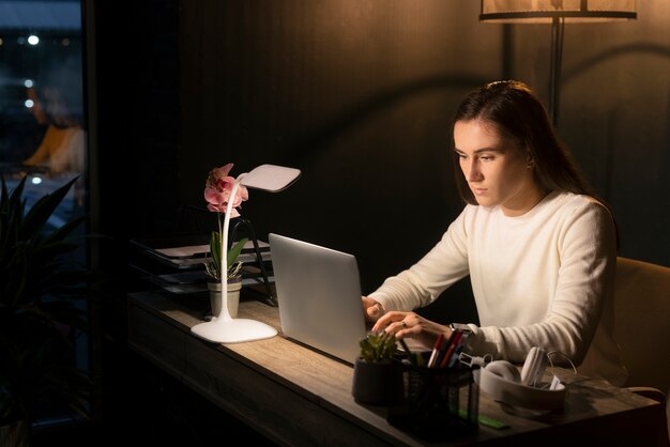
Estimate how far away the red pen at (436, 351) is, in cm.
166.8
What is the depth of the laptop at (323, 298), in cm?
195.2
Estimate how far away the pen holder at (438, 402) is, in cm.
156.4
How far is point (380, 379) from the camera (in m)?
1.67
